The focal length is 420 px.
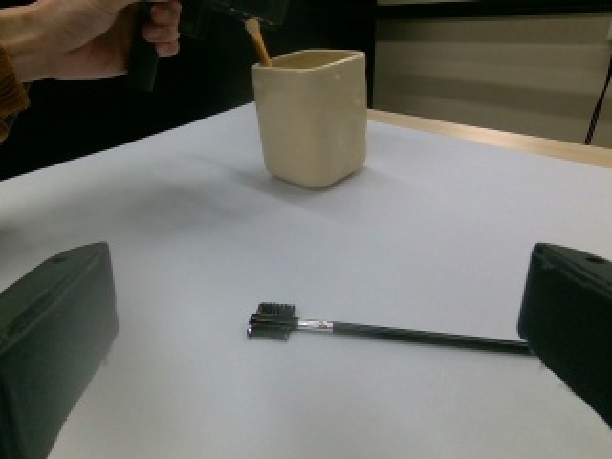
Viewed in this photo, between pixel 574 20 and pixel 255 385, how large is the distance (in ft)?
4.71

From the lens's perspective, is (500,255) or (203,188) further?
(203,188)

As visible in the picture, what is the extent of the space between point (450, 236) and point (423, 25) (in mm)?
1424

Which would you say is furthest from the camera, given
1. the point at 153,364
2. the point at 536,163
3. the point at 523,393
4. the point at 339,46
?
the point at 339,46

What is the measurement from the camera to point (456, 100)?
153.7 cm

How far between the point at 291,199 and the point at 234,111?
1.139 feet

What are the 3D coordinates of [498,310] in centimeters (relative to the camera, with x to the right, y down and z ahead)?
(10.7, 4.5, 24.0)

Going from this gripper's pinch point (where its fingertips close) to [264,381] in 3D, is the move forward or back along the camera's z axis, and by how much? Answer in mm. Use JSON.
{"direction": "forward", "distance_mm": 97}

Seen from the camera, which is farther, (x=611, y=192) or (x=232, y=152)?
(x=232, y=152)

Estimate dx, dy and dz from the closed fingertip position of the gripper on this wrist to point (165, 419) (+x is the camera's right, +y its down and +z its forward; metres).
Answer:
(-0.068, 0.085, 0.081)

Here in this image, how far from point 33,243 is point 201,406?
25.5cm

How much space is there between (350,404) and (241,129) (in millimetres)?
458

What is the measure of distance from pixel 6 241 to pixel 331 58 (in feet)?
1.13

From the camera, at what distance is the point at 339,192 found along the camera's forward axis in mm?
382

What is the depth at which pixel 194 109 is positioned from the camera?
0.95 meters

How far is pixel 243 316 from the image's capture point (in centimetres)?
25.2

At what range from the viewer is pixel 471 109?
1.52 metres

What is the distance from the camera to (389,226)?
326 millimetres

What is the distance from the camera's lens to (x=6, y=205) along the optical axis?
0.43 m

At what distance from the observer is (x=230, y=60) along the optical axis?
3.203 feet

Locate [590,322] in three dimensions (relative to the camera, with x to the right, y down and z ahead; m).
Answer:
(0.048, 0.016, 0.074)

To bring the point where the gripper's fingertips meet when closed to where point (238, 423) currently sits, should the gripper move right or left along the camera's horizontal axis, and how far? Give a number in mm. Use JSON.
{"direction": "left", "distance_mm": 33}

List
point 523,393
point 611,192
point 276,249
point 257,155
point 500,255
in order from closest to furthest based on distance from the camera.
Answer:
point 523,393, point 500,255, point 276,249, point 611,192, point 257,155

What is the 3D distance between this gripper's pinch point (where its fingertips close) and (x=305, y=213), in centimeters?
24.4

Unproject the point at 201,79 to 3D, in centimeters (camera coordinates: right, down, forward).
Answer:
(-24.1, -34.6, 94.0)

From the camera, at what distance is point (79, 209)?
1.326ft

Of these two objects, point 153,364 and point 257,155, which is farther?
point 257,155
